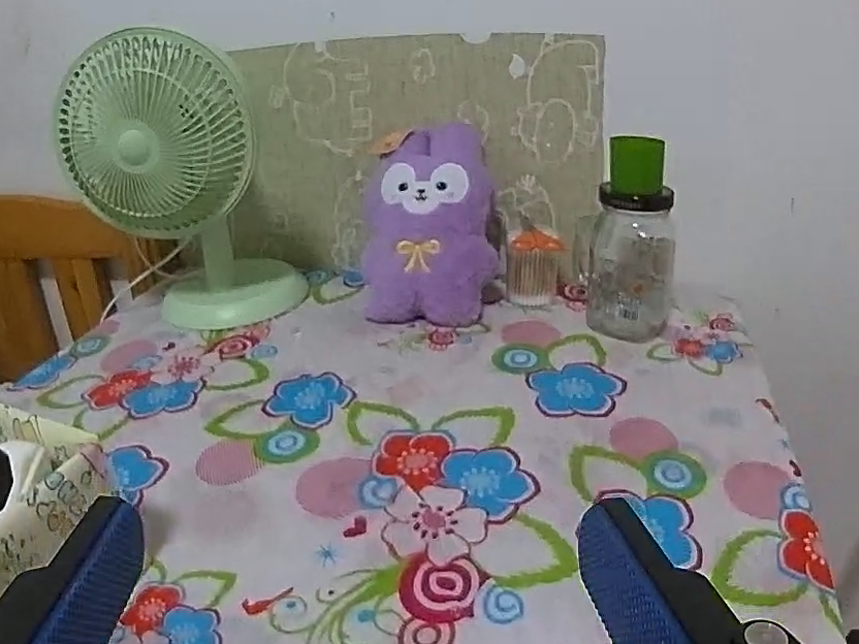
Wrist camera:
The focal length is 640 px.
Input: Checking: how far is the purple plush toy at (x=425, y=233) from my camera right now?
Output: 62 cm
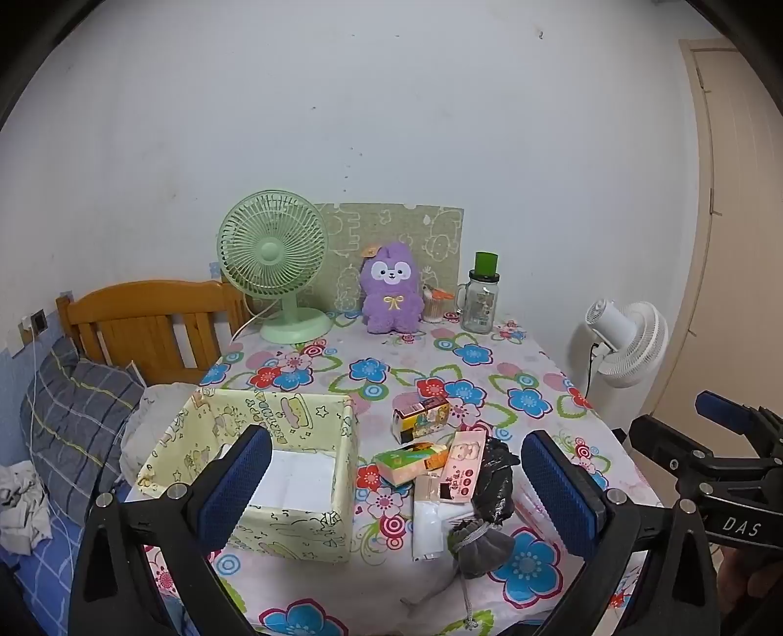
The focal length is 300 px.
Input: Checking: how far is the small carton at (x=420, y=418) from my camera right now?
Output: 37 cm
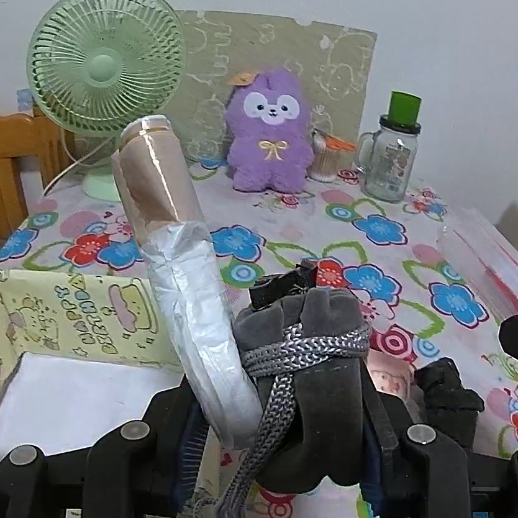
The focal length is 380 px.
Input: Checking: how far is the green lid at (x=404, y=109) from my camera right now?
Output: 56 cm
